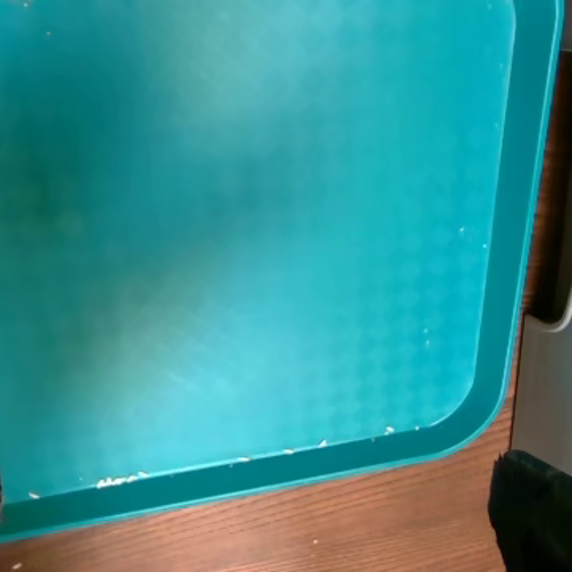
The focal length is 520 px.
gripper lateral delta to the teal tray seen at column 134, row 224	6 cm to the left
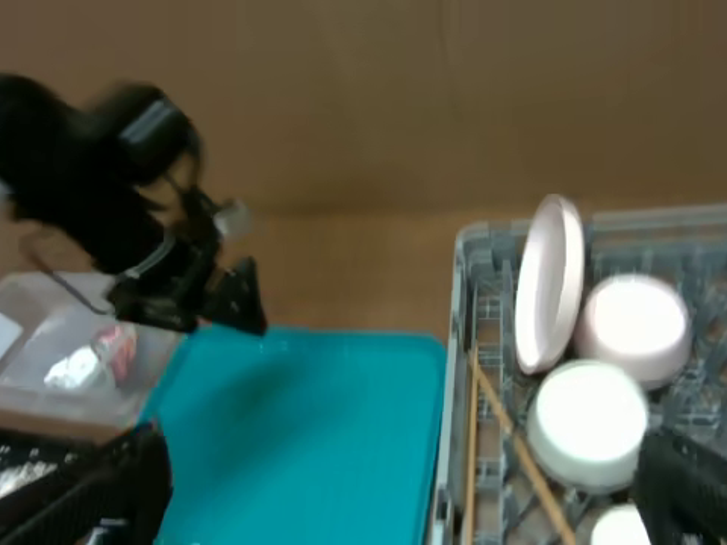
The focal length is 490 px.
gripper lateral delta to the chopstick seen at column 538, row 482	13 cm to the right
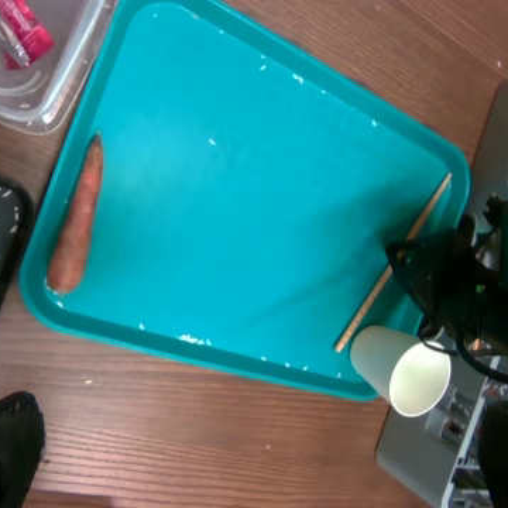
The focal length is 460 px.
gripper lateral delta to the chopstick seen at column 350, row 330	10 cm to the right
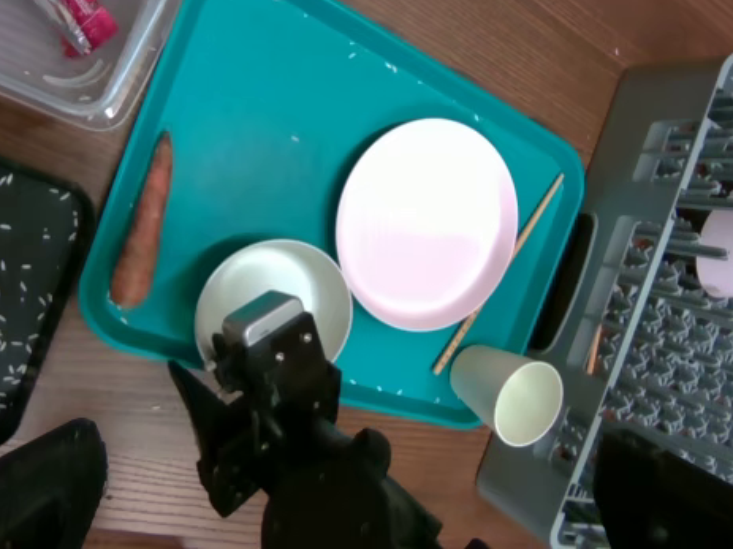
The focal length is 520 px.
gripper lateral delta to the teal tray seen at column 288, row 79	5 cm to the left
